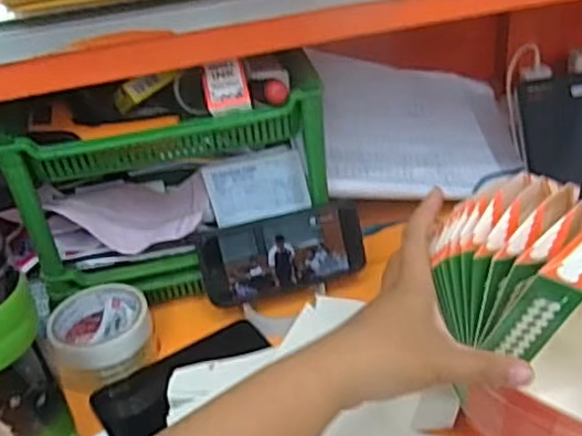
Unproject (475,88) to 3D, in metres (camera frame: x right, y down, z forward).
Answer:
(0.252, -0.177, 0.923)

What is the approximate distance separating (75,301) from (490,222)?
16.86 inches

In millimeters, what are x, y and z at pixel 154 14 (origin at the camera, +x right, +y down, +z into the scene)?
(-111, -167, 581)

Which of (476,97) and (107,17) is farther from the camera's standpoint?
(476,97)

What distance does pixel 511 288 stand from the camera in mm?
429

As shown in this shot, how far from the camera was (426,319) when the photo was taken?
0.43m

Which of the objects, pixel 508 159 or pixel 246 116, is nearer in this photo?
pixel 246 116

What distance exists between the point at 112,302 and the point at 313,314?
7.92 inches

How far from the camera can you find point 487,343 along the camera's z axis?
18.35 inches

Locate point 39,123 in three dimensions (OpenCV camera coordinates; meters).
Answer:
(-0.235, -0.089, 0.675)

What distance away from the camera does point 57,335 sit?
2.190ft

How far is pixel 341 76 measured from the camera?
0.86 meters

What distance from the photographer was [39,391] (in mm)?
535

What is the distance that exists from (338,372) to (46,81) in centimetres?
35.2

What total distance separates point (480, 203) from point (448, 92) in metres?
0.49

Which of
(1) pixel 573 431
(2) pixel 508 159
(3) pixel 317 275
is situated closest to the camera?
(1) pixel 573 431

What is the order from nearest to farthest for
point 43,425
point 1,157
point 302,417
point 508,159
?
point 302,417
point 43,425
point 1,157
point 508,159

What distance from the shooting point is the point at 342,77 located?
86.5cm

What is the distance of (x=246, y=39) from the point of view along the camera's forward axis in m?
0.61

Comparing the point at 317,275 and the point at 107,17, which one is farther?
the point at 317,275

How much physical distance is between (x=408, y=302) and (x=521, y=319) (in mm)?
77

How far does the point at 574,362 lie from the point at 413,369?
0.20m

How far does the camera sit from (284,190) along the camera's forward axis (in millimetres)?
751
